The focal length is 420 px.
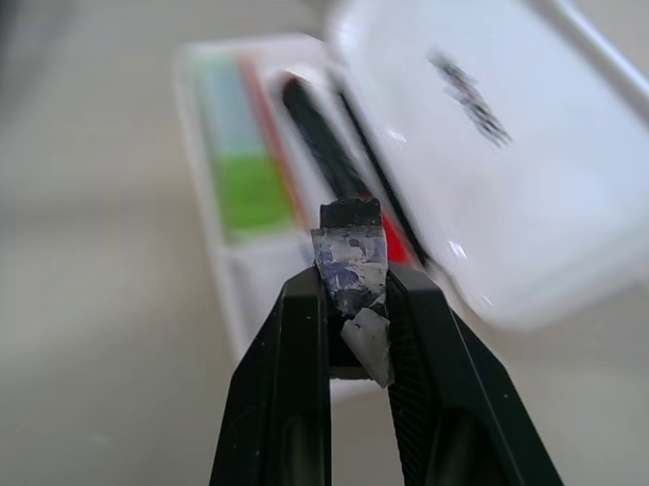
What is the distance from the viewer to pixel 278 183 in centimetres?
21.1

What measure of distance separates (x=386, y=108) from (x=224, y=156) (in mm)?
87

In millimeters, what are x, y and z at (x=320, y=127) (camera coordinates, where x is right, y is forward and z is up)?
(-2, 213, 59)

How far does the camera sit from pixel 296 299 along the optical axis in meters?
0.07

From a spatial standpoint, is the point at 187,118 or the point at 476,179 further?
the point at 187,118

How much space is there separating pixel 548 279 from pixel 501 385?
0.10 meters

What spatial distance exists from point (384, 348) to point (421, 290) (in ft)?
0.04

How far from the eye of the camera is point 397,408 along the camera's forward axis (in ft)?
0.25

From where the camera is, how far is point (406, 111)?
20.4 cm

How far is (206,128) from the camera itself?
0.739 feet

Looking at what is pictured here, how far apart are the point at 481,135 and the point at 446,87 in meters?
0.03

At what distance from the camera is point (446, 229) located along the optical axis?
7.20 inches

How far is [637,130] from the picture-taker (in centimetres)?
13.0

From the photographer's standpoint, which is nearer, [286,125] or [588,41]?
[588,41]

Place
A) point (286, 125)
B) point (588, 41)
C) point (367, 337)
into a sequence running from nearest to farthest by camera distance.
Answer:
point (367, 337)
point (588, 41)
point (286, 125)

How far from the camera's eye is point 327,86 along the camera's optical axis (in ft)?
0.80

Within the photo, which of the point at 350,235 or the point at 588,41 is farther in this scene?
the point at 588,41

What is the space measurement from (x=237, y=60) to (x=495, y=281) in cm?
20.0

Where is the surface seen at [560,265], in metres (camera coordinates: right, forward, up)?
(0.081, 0.145, -0.008)

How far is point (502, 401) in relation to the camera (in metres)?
0.06

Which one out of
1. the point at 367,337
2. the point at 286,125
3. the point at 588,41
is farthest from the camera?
the point at 286,125

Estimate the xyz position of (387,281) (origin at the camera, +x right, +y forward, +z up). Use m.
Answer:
(0.013, 0.084, -0.008)
